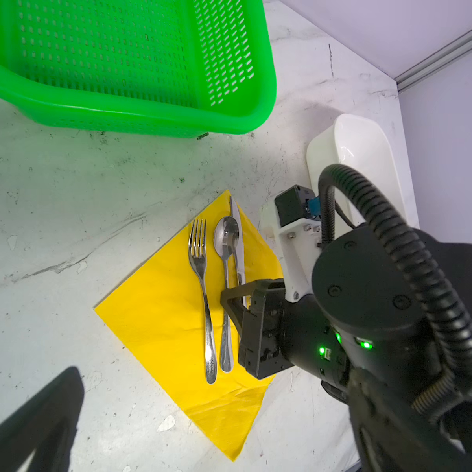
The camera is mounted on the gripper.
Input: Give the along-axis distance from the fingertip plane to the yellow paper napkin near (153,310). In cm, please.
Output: 15 cm
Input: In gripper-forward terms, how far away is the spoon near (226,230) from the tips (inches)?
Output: 9 in
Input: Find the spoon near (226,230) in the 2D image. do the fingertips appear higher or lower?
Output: Lower
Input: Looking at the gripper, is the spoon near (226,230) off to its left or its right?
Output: Right
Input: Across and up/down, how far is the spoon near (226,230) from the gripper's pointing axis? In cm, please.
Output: Right 1 cm, down 5 cm
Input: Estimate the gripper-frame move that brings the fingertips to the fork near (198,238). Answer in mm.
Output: Left 21 mm, down 55 mm, forward 209 mm
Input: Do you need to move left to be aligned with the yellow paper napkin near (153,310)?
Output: Yes
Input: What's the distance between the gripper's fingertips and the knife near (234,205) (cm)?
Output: 26 cm
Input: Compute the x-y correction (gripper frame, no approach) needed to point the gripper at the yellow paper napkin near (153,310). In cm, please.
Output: Left 6 cm, down 10 cm
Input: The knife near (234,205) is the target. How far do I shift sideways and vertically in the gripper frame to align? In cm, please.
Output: Right 2 cm, down 4 cm
